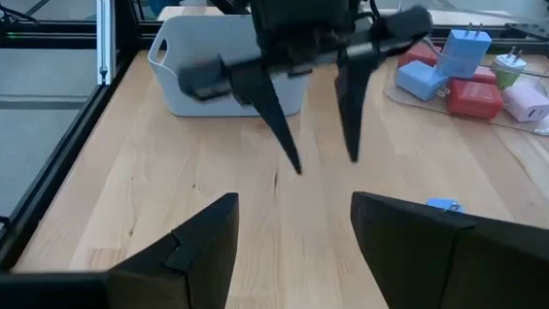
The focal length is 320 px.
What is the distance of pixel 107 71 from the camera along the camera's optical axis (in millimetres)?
467

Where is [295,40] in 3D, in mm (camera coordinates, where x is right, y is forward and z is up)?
(14, 215, 78)

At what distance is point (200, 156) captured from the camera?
369 millimetres

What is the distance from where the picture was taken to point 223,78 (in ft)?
0.728

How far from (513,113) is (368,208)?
0.449m

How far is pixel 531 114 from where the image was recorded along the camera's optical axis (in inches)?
16.38

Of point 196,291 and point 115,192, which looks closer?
point 196,291

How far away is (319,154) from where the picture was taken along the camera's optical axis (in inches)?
14.77

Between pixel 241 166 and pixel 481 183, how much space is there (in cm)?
26.9

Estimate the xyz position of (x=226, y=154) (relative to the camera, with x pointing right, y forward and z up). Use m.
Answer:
(-0.056, 0.372, 0.001)

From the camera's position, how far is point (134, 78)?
0.481 meters

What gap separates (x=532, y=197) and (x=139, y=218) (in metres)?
0.413

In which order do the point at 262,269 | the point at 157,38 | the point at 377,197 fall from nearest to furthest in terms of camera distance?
the point at 377,197, the point at 262,269, the point at 157,38

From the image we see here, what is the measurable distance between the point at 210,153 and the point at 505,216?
0.322 m

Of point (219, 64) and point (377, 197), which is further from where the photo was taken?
point (219, 64)

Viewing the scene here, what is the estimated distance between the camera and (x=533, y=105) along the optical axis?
1.337 feet

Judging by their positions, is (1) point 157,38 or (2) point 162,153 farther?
(1) point 157,38

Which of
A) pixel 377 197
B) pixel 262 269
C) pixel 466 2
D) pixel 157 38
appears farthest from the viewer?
pixel 466 2

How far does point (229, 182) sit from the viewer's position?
343mm

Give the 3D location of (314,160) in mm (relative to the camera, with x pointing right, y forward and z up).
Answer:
(46, 369, -7)

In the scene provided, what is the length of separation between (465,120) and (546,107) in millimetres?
98

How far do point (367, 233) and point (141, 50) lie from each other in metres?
0.556

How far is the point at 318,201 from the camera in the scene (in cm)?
32.9
